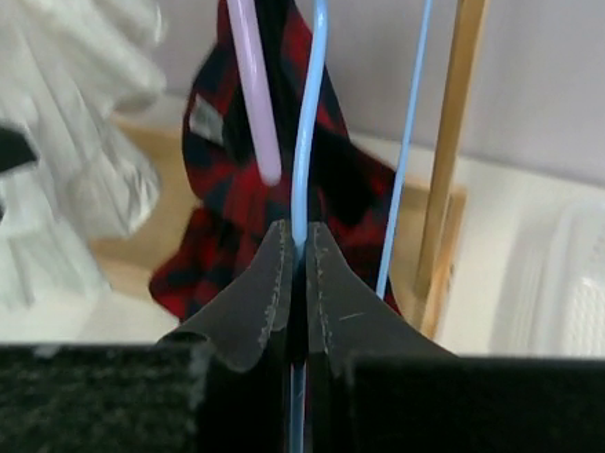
So how far away from us is point (378, 331) in this picture? Tell me briefly.
Answer: Point (378, 331) sits about 3 in away.
Find out if point (565, 145) is farther than 10 in from the camera
True or false?
Answer: true
the depth at point (494, 83)? Tell me briefly.
Answer: Close to 26 in.
ok so point (390, 280) and point (549, 175), which one is further away from the camera in this shot
Tell me briefly.
Answer: I think point (549, 175).
